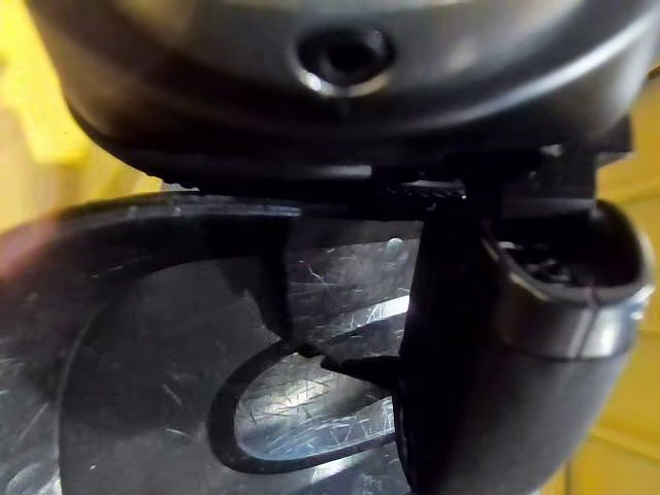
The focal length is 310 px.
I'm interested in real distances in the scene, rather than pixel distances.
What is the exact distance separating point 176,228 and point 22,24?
0.611ft

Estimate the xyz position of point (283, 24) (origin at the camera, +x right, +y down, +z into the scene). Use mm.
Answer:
(-8, -30, 39)

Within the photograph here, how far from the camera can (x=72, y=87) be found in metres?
0.049

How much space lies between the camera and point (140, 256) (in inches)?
2.93

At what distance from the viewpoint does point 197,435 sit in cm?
9.6

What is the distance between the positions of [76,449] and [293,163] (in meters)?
0.099

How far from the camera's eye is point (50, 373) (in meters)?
0.076

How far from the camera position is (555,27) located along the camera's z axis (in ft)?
0.127

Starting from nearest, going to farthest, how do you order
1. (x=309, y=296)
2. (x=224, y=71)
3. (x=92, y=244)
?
(x=224, y=71) < (x=92, y=244) < (x=309, y=296)

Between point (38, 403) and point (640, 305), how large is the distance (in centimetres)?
12.7

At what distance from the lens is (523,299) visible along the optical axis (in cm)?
4.7

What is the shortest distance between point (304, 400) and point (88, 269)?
7.5 centimetres

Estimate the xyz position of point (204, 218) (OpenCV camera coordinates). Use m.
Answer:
(-0.034, -0.011, 0.075)

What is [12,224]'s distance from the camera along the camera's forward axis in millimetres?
160

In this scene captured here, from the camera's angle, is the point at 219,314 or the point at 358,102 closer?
the point at 358,102

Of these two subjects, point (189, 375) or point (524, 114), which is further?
point (189, 375)

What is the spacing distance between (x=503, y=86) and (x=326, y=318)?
7.6 centimetres

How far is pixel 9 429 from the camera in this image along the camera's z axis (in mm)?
72

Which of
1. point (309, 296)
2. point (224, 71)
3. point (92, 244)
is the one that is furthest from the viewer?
point (309, 296)

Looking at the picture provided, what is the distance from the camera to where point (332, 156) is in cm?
5.5

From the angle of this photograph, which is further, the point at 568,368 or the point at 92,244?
the point at 92,244

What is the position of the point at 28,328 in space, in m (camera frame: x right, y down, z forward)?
(-0.073, 0.015, 0.070)
